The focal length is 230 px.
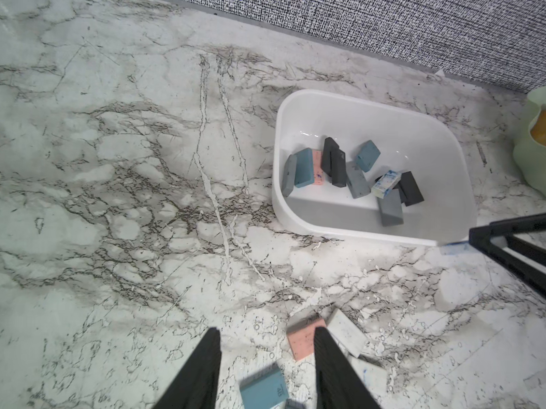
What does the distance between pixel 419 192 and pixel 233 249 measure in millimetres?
261

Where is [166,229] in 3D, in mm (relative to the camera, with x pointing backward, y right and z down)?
(-246, -117, 26)

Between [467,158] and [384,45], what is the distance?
0.230 m

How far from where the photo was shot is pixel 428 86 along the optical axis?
0.418 meters

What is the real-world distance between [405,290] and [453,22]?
16.66 inches

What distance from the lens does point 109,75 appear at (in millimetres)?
281

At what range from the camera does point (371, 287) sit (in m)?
0.282

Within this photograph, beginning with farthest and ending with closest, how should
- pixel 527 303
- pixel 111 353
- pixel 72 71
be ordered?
pixel 527 303, pixel 72 71, pixel 111 353

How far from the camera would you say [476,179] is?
377mm

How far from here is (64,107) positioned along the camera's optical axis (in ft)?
0.842

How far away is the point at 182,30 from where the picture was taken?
32.8cm

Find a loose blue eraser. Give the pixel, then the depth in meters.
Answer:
(263, 387), 0.218 meters

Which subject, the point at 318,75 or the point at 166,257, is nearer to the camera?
the point at 166,257

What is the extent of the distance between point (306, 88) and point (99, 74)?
10.89 inches

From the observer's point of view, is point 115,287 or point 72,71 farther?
point 72,71

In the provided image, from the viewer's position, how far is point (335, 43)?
0.394 meters

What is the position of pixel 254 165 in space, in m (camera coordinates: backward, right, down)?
(-0.292, -0.024, -0.046)

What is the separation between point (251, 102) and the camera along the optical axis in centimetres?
32.1
